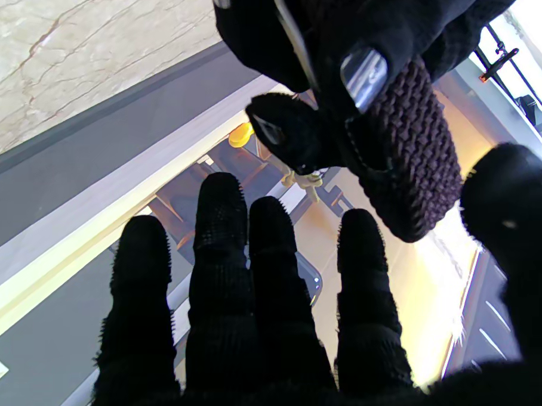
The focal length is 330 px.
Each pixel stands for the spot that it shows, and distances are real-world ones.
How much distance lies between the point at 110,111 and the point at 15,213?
6.74 inches

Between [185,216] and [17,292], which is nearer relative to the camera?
[17,292]

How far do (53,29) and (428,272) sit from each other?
24.38 inches

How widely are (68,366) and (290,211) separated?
322 mm

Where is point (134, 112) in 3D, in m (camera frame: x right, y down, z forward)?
(-0.188, -0.125, 0.456)

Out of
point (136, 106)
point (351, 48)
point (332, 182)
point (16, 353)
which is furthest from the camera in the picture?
point (332, 182)

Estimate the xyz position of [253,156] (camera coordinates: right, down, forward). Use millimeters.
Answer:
(-25, -71, 503)

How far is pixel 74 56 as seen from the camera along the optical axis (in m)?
0.32

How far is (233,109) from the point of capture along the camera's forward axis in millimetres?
526

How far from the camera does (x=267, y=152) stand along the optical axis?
1.694 feet

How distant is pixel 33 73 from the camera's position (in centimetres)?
29.6

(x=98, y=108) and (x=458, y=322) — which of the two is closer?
(x=98, y=108)

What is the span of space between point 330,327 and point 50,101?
434 millimetres

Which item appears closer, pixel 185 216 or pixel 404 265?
pixel 185 216

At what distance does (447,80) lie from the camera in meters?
0.89

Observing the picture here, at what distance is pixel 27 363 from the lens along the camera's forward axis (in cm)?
30.8

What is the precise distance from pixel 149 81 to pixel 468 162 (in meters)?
0.74

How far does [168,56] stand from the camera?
0.47 meters

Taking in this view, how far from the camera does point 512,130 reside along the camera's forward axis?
95.3 centimetres

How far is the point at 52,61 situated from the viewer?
0.30 meters

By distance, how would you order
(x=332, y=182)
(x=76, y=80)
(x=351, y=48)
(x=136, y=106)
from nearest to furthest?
(x=351, y=48) < (x=76, y=80) < (x=136, y=106) < (x=332, y=182)

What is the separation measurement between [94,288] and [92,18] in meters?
0.27

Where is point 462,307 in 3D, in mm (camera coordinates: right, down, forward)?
(353, 194, 586)
